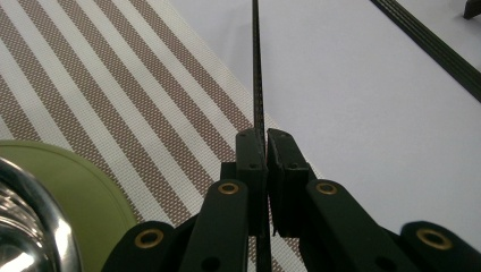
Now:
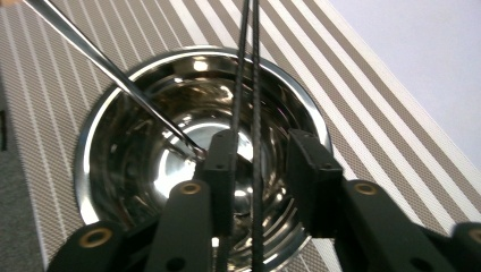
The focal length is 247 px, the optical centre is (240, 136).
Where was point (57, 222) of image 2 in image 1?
out of view
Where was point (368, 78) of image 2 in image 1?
[224, 114]
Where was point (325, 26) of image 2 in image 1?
[169, 48]
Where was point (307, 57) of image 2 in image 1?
[143, 96]
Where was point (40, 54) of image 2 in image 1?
out of view
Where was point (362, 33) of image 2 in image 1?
[220, 51]
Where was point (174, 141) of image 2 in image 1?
out of view
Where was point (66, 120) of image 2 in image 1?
out of view
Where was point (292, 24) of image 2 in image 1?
[123, 51]
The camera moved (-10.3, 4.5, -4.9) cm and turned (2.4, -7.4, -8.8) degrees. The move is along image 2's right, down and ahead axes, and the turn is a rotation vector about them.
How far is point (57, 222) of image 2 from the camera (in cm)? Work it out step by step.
Same point in image 1: out of view, so can't triangulate
Estimated depth ≈ 16.0 cm
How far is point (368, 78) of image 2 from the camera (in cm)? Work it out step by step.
Same point in image 1: (224, 114)
Lens distortion: small
With the camera's turn undone = (224, 114) rotated by (-2.4, 7.4, 8.8) degrees = (259, 125)
Disparity in x = 259 - 368 = -109 px
Pixels from centre = 259 - 240 = 19 px
Depth = (focal length · move right - pixels from centre · move ahead) / disparity = (247 · (-10.3) - 19 · (-4.9)) / (-109) = (-2544.1 - (-93.1)) / (-109) = -2451 / (-109) = 22.5 cm
